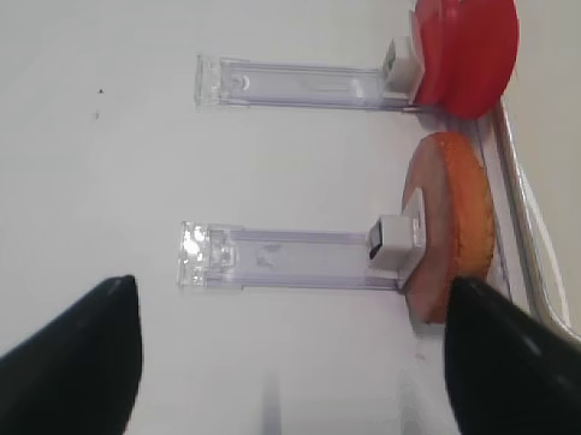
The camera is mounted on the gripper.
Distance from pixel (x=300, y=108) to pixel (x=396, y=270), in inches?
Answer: Approximately 5.0 in.
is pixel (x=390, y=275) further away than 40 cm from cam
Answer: No
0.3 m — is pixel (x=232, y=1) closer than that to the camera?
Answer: No
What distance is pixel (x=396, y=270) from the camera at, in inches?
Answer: Estimated at 13.1 in.
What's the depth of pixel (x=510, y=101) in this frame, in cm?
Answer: The camera is 40.2 cm from pixel (x=510, y=101).
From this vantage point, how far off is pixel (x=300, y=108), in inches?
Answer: Pixel (x=300, y=108) sits about 15.3 in away.
